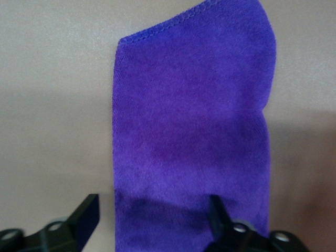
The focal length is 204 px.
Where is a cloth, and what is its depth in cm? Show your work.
Location: (194, 141)
Opposite edges: (112, 126), (266, 126)
Apparent size = 266 - 112 = 154 px
Actual size ≈ 11.3 cm
Distance from the camera = focal length * actual size / apparent size = 204 * 11.3 / 154 = 15.0 cm
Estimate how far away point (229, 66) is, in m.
0.146
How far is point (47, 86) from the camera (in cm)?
16.0
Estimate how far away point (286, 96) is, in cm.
15.3
